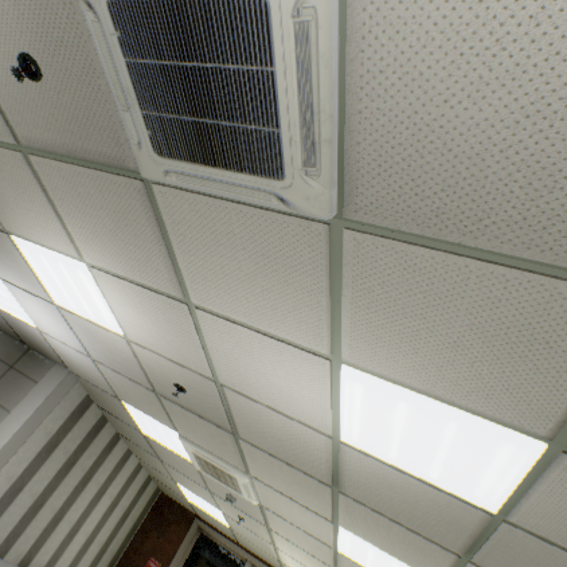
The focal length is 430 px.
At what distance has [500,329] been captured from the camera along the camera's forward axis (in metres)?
1.76

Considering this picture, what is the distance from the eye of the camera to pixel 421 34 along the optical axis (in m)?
1.11

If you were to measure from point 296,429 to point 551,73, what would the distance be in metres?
2.91

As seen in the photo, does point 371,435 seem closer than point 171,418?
Yes

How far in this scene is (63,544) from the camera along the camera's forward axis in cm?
716

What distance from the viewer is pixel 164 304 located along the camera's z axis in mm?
2985

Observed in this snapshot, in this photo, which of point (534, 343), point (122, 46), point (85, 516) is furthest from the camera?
point (85, 516)

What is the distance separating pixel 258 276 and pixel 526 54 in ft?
4.76

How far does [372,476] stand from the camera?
11.0 feet

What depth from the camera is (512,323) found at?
171 centimetres

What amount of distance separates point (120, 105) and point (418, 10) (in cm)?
121

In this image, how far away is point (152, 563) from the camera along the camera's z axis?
891cm

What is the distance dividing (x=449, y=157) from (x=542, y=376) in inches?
40.1

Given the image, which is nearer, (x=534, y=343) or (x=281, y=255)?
(x=534, y=343)

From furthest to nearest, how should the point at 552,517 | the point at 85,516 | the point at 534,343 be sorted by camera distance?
1. the point at 85,516
2. the point at 552,517
3. the point at 534,343

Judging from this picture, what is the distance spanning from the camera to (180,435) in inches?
210

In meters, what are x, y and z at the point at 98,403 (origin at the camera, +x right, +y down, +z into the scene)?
(-2.91, 1.86, 6.63)

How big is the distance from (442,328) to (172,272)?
1533 mm

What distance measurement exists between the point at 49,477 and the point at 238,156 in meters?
6.70

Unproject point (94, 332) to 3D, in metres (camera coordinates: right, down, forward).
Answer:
(-1.92, 0.49, 4.22)

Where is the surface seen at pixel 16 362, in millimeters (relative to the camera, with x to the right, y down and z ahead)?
(-4046, 1187, 6198)

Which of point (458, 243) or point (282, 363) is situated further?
point (282, 363)

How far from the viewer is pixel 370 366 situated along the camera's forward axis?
2.35 meters
